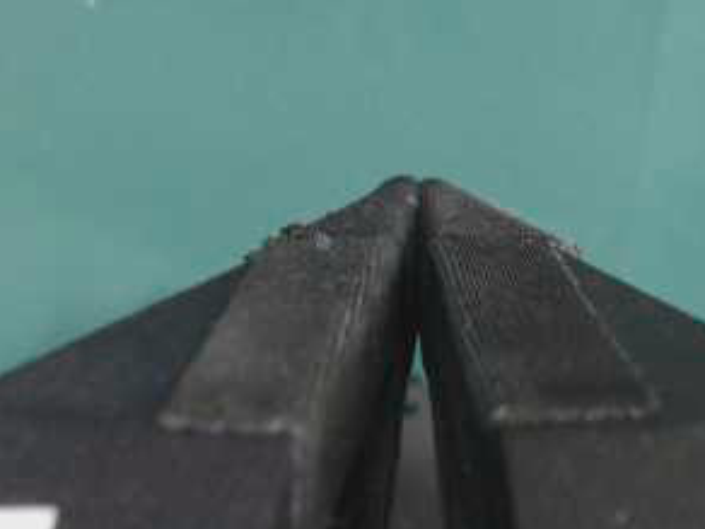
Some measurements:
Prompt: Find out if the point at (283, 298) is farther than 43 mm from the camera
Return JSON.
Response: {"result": true}

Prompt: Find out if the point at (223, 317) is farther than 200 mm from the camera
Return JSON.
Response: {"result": false}

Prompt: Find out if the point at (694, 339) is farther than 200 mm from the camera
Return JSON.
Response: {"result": false}

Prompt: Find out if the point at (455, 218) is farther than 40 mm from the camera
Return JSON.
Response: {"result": true}

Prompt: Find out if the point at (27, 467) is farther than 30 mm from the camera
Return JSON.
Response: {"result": true}

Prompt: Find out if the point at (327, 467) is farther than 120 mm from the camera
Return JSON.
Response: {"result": false}

